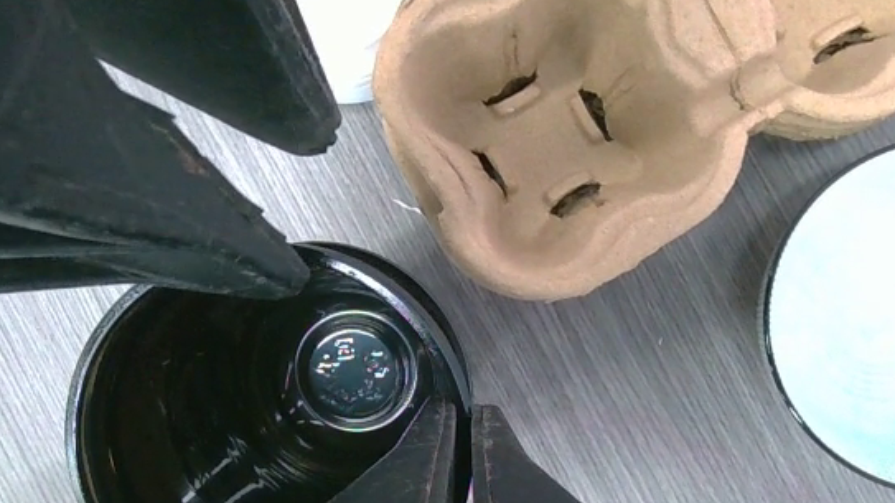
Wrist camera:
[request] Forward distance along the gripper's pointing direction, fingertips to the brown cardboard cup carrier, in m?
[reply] 0.141 m
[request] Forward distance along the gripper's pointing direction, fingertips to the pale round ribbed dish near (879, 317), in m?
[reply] 0.082 m
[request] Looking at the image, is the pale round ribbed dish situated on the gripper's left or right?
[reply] Right
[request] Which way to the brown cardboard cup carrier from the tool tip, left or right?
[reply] Right
